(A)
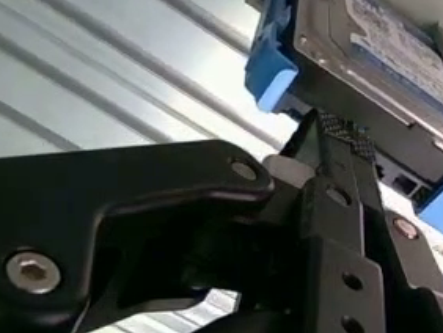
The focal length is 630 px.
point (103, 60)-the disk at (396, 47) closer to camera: disk at (396, 47)
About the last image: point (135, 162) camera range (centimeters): 10.0
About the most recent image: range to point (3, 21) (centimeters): 36.6
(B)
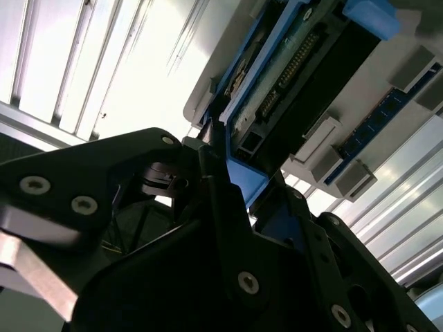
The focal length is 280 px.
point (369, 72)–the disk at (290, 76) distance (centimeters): 17.6
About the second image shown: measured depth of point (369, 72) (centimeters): 24.1
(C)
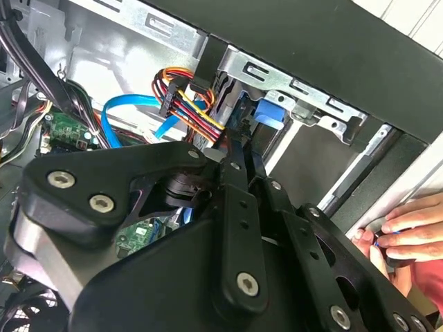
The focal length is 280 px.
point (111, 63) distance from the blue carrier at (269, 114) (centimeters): 20.5
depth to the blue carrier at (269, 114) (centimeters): 15.0
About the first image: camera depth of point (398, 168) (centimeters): 20.3
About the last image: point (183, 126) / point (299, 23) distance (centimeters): 21.8
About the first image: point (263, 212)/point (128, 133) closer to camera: point (263, 212)
